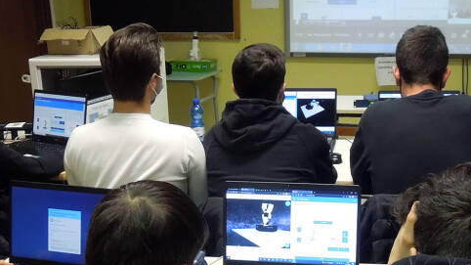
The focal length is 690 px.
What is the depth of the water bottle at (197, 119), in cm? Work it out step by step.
Edges: (198, 98), (202, 140)
Actual size ≈ 28.9 cm
Apparent size = √((202 − 198)² + (140 − 98)²) = 42 px
Depth = focal length × actual size ÷ apparent size = 690 × 28.9 ÷ 42 = 474.8 cm
